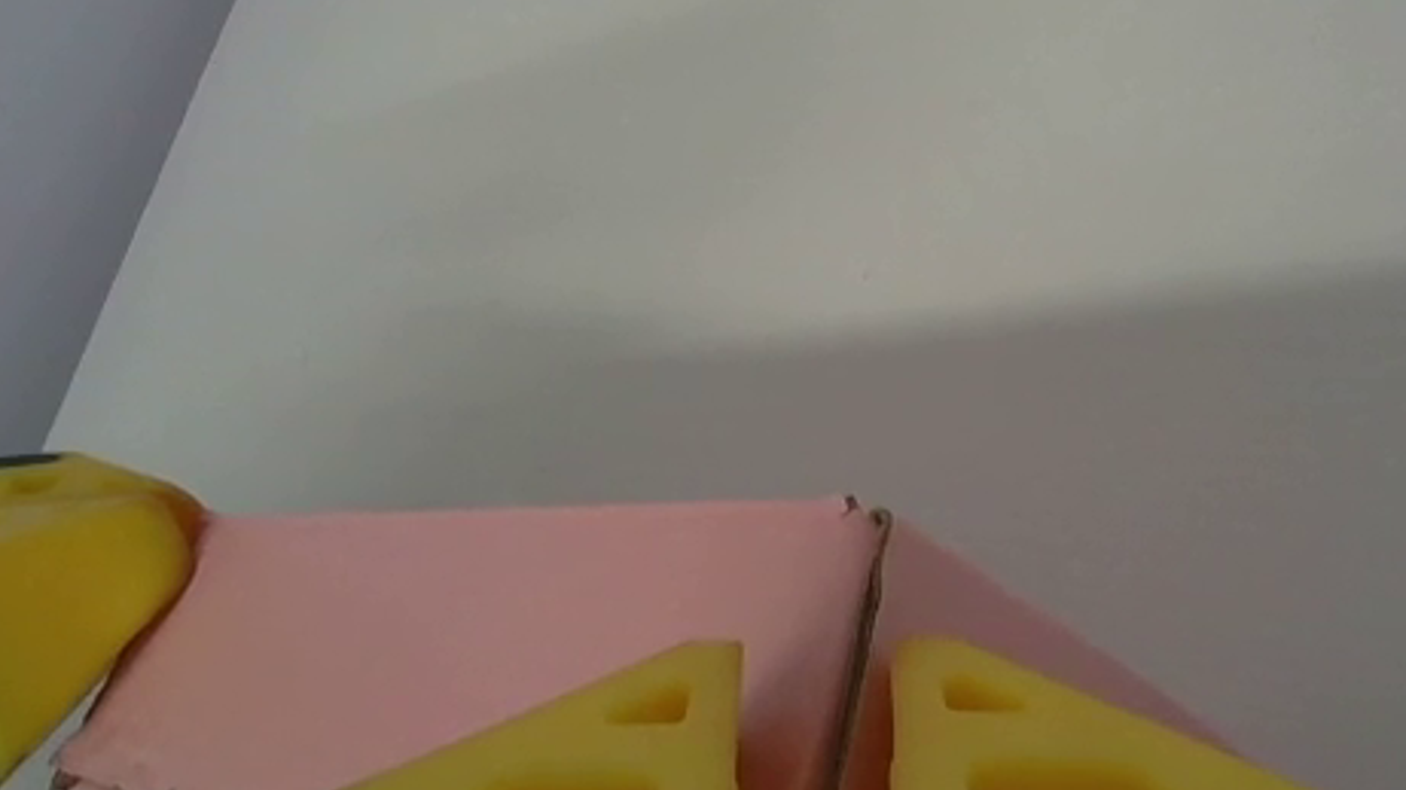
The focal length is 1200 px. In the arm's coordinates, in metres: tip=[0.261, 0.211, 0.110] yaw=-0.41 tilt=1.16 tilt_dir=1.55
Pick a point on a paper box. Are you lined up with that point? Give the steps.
Paper box: at (327, 651)
Spot straight below the gripper: (818, 707)
Offset right in the picture ~ -0.077 m
Offset up in the picture ~ 0.016 m
Picture right, in the arm's axes = (cos(yaw), sin(yaw)) = (cos(-0.41), sin(-0.41)) = (0.917, -0.399)
Picture up, in the arm's axes = (-sin(yaw), cos(yaw)) = (0.399, 0.917)
Move = offset right * picture right + offset up * picture up = -0.077 * (0.917, -0.399) + 0.016 * (0.399, 0.917) = (-0.064, 0.045) m
Goal = tip + move = (0.261, 0.211) + (-0.064, 0.045) = (0.197, 0.256) m
Length of the move = sqrt((-0.064)**2 + 0.045**2) = 0.078 m
Lined up (within 0.02 m)? 0.078 >= 0.02, so no
